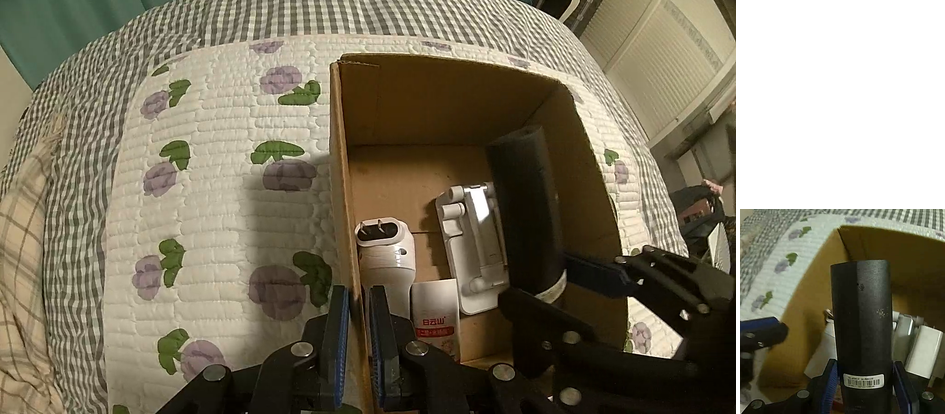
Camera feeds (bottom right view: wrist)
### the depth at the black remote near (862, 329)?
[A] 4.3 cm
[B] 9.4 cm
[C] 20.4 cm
B

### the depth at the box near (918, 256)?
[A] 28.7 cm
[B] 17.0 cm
B

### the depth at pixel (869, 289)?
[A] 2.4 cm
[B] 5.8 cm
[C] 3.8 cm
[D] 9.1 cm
D

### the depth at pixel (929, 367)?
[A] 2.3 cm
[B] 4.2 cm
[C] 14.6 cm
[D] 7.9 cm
C

